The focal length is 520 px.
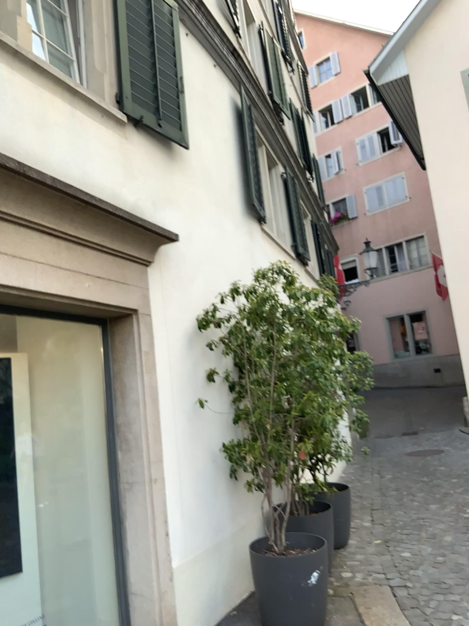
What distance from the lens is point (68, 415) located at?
12.2 ft

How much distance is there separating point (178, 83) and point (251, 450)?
308 cm

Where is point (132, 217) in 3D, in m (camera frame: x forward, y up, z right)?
(3.39, 0.60, -0.67)

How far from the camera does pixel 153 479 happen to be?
3350mm

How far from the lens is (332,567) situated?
436cm

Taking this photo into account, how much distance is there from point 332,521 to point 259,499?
65cm

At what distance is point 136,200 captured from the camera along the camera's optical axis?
11.9ft

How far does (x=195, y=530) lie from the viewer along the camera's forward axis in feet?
12.0

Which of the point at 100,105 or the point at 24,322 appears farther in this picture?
the point at 24,322

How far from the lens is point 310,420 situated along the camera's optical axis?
152 inches

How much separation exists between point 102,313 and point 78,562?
5.55 feet

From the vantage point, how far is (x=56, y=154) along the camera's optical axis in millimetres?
3012

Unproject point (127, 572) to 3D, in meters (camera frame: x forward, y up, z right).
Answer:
(3.27, -1.63, -0.68)

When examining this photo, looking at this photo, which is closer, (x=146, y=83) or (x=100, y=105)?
(x=100, y=105)

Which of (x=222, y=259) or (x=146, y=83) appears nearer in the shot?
(x=146, y=83)

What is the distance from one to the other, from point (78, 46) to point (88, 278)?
1.86 metres

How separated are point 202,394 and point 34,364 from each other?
127cm

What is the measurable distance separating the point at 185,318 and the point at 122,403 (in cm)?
92

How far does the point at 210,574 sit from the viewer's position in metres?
3.74

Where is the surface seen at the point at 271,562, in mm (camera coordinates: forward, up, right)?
(3408, -1632, 232)

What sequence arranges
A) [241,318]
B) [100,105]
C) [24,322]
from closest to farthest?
[100,105] → [24,322] → [241,318]

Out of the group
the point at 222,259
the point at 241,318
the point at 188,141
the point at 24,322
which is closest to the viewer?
the point at 24,322

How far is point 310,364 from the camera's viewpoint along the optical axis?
3.83 meters
